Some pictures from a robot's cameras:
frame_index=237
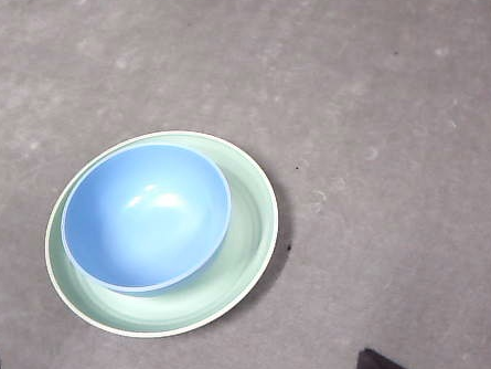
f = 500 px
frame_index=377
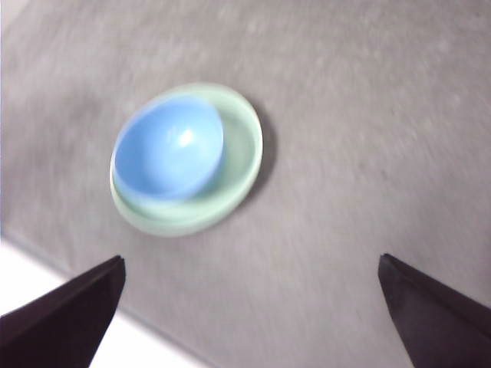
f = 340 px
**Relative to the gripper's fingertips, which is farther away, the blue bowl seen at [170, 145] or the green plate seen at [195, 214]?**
The blue bowl.

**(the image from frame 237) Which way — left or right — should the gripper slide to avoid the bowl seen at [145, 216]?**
Right.

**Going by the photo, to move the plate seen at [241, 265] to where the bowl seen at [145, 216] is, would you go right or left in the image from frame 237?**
Left.

